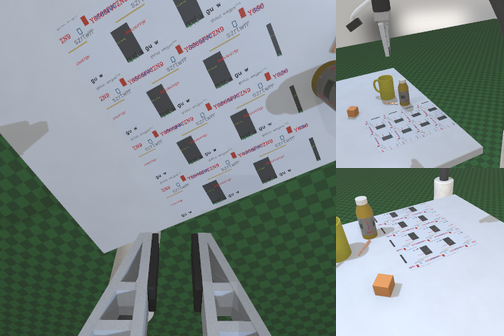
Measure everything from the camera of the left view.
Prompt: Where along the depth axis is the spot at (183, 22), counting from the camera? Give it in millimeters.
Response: About 343 millimeters

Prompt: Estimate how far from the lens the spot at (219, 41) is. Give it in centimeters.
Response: About 35.1 centimeters

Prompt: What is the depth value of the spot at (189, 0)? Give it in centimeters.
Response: About 33.3 centimeters

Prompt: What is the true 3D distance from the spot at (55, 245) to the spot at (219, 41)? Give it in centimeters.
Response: About 157.4 centimeters

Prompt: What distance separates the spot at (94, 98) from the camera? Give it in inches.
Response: About 15.3 inches

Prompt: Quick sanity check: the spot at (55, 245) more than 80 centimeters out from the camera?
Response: Yes

